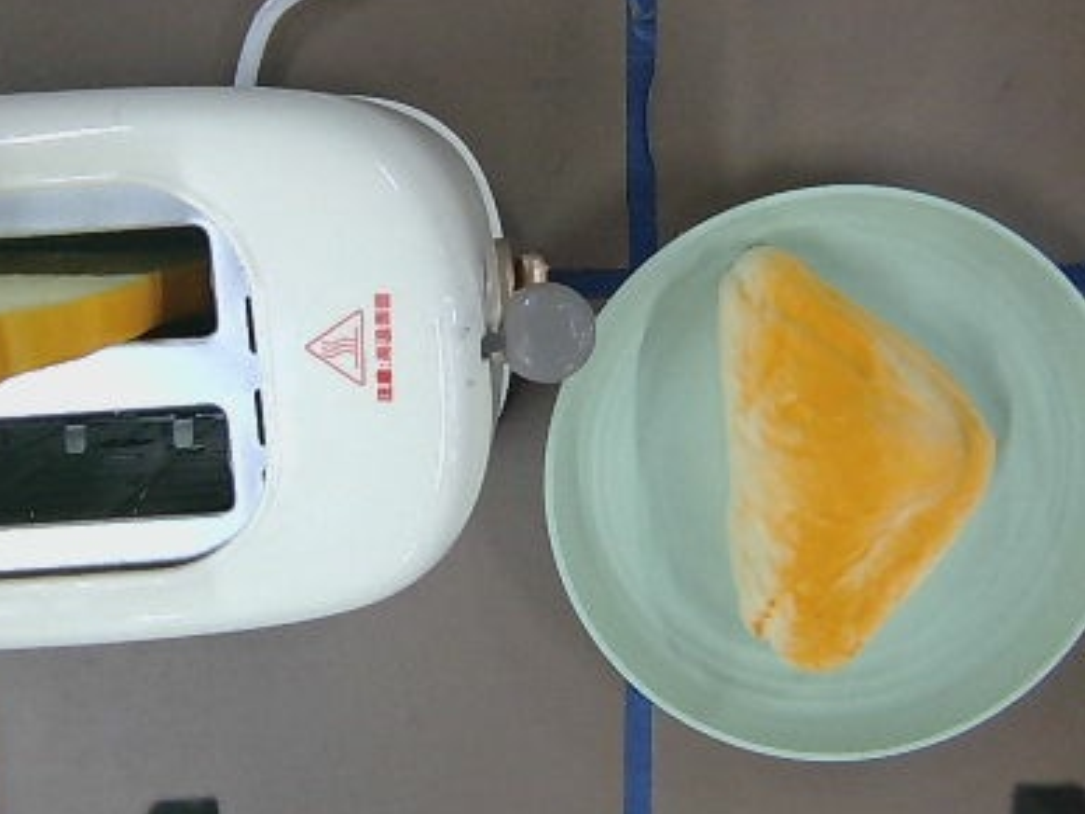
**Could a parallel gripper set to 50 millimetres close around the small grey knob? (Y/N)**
Y

